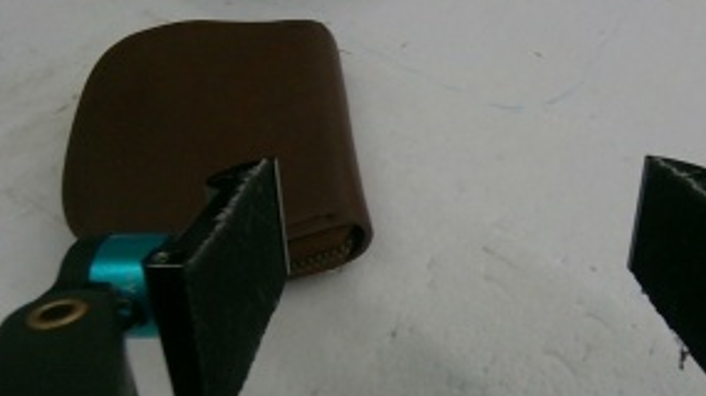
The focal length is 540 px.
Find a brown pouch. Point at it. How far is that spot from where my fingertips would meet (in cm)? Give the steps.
Where the fingertips would meet: at (458, 253), depth ≈ 11.2 cm
Brown pouch: at (214, 95), depth ≈ 17.5 cm
Forward = object depth - fingertip depth = 17.5 - 11.2 = 6.3 cm
Right of the fingertips ≈ -7.4 cm
Down from the fingertips ≈ -4.8 cm
Distance = √(forward² + right² + down²) = √(6.3² + (-7.4)² + (-4.8)²) = 10.8 cm
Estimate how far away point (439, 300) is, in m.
0.167
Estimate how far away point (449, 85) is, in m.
0.227
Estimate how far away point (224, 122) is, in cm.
16.8
